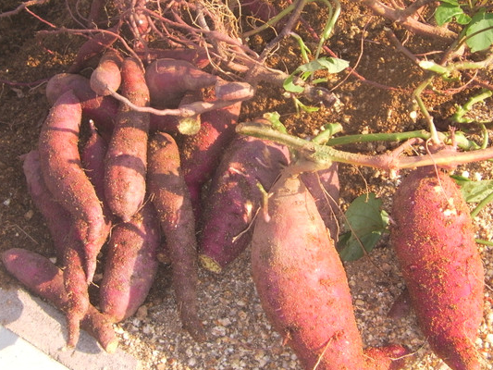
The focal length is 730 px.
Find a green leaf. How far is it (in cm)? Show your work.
Position in the image: (363, 227)
Edges: (348, 261), (375, 196)
Apparent size = √((375 - 348)² + (261 - 196)²) = 70 px
True size ≈ 6.2 cm
Depth = focal length · true size / apparent size = 730 · 6.2 / 70 = 64.7 cm
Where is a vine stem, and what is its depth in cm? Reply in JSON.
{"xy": [377, 159], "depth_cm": 58.5}
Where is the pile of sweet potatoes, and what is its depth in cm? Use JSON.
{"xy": [214, 179], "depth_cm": 68.3}
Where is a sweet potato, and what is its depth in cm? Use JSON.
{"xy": [440, 266], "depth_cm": 59.9}
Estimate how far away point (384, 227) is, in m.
0.641
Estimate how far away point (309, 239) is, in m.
0.604
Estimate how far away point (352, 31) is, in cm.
73.1
